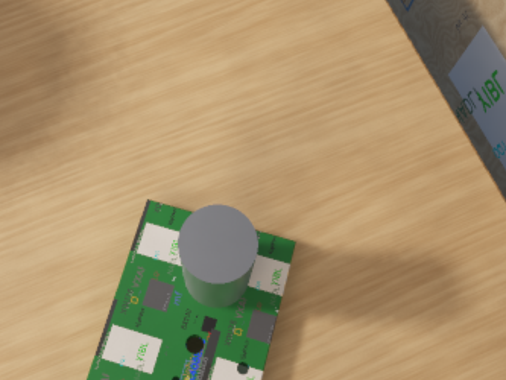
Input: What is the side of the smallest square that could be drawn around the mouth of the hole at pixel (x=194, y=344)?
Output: 0.009 meters
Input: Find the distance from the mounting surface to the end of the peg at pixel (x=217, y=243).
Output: 0.069 meters
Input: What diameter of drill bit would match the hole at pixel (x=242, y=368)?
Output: 0.006 meters
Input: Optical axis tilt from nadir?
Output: 17°
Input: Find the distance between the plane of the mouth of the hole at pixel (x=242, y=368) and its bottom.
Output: 0.005 meters
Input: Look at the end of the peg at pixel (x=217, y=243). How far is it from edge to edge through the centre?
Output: 0.033 meters
